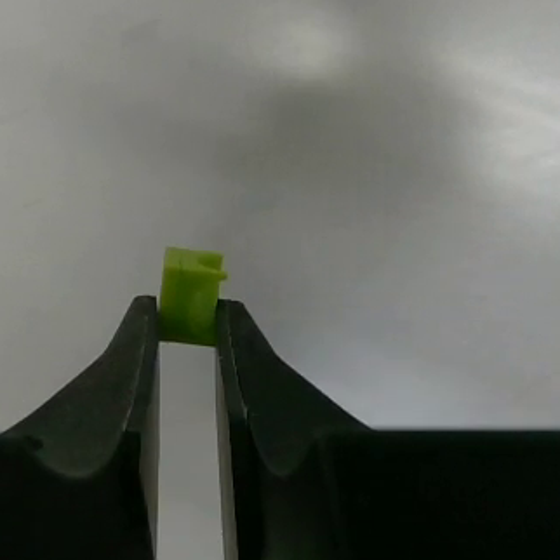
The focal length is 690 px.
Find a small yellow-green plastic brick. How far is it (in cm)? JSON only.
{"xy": [195, 273], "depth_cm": 13.7}
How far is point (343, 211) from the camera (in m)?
0.183
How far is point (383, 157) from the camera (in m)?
0.177
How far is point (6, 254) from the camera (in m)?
0.210
